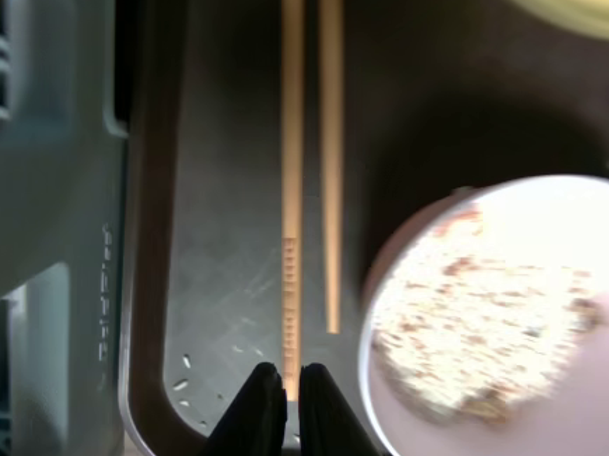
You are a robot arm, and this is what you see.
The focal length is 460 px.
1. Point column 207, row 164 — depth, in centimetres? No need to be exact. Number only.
18
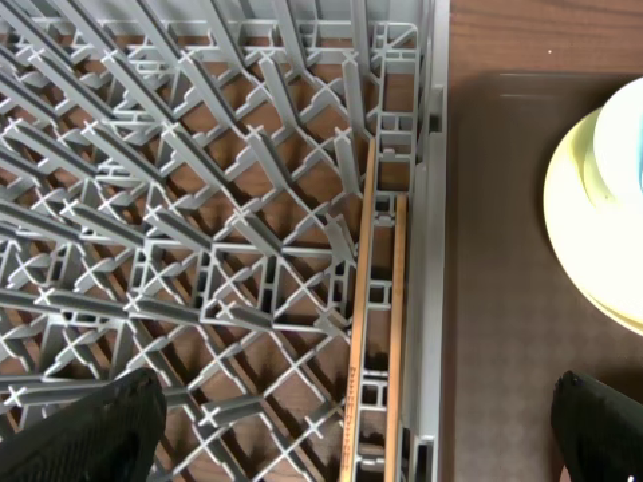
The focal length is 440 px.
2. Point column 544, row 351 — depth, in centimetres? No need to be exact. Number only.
29
